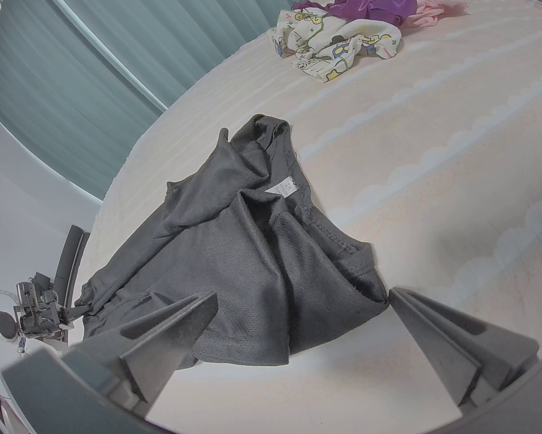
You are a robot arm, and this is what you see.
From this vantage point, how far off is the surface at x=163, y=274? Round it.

Roughly 8 in.

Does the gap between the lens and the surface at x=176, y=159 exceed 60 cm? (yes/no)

No

